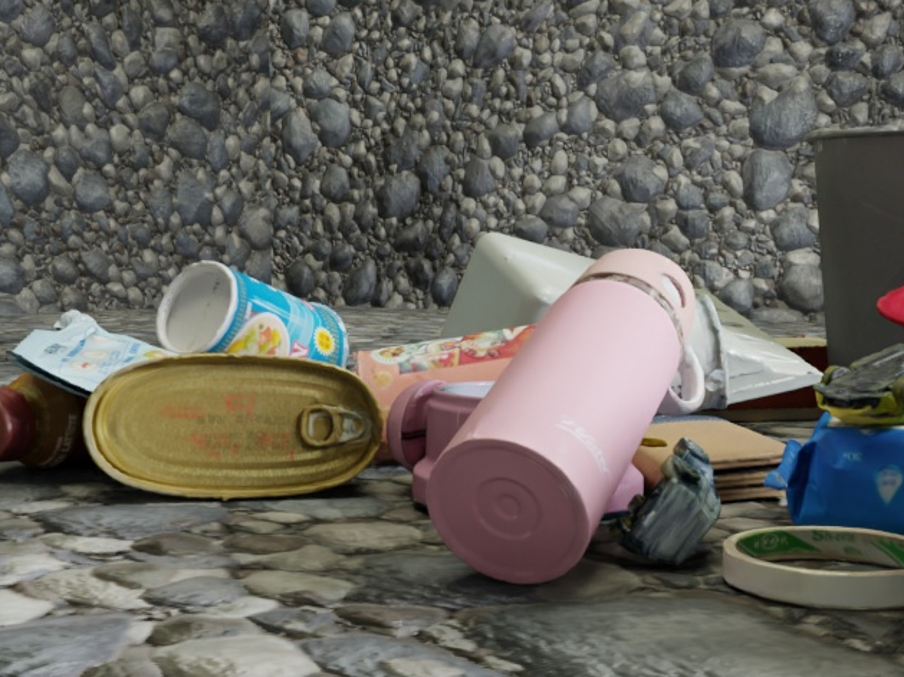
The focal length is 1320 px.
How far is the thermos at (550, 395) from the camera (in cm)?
56.8
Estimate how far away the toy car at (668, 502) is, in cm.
56.4
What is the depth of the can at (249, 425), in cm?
68.7
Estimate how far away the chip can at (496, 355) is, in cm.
79.1
